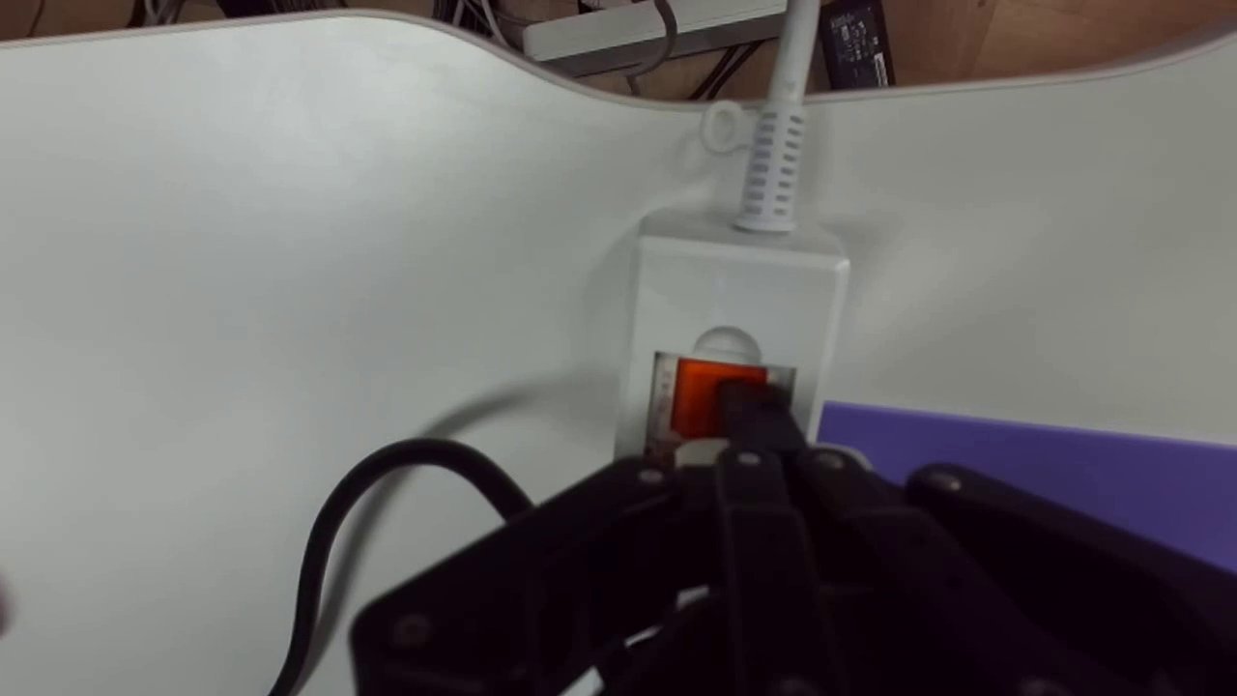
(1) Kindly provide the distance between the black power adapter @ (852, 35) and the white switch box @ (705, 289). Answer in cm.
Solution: That's roughly 78 centimetres.
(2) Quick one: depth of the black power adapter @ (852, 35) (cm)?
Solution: It's 81 centimetres away.
